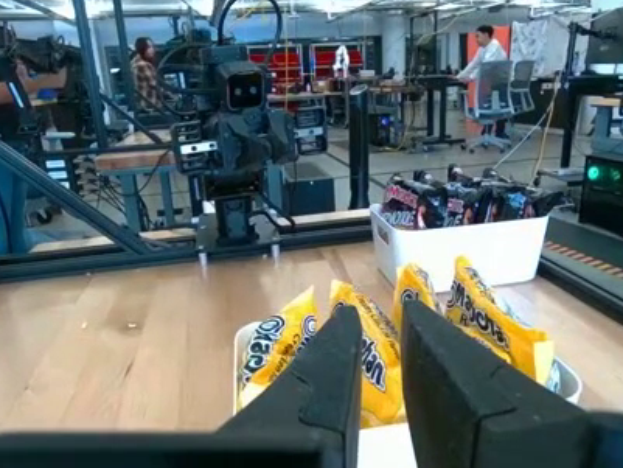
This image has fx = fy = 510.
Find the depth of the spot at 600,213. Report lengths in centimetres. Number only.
315.2
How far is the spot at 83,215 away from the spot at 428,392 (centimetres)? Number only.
71.8
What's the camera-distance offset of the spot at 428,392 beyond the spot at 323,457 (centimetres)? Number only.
4.7
